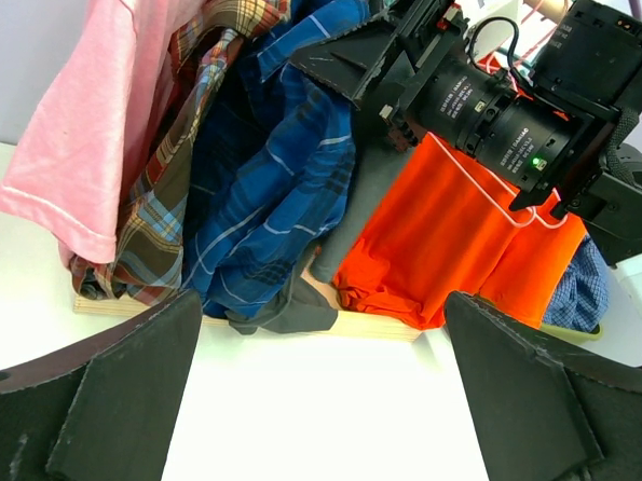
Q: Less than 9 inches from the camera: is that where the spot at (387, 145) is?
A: No
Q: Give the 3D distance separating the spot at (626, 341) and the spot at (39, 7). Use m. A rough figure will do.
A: About 1.16 metres
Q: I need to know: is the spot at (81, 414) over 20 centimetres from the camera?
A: No
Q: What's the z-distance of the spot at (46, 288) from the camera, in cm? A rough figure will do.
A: About 56 centimetres
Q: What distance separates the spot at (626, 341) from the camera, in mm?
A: About 821 millimetres
